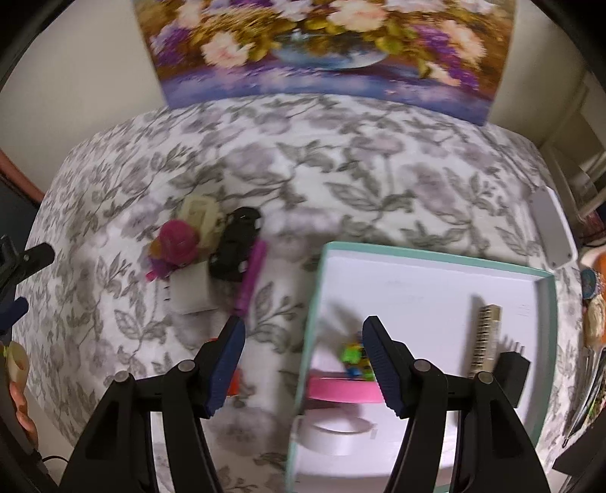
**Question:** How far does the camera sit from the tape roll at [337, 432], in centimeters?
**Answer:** Estimated at 12.0 centimeters.

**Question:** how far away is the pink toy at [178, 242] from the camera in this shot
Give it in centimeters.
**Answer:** Looks like 16.6 centimeters.

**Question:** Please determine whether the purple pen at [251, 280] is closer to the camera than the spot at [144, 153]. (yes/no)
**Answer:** Yes

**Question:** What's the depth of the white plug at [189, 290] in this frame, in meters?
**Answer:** It's about 0.185 meters away.

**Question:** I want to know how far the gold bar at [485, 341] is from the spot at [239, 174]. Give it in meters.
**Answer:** Around 0.314 meters, point to point.

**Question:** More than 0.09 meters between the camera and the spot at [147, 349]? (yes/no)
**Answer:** Yes

